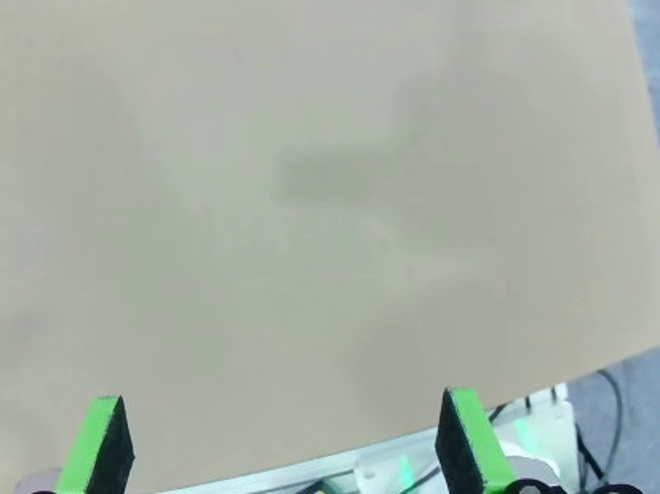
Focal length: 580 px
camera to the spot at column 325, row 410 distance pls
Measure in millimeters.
421 mm.
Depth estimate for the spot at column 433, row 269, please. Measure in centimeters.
39.3 cm.
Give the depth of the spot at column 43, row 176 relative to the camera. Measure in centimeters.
36.8 cm.
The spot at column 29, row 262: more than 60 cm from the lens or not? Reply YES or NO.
NO.
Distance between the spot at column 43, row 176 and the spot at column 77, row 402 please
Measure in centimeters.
18.0 cm.
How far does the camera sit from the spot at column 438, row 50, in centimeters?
35.3 cm.
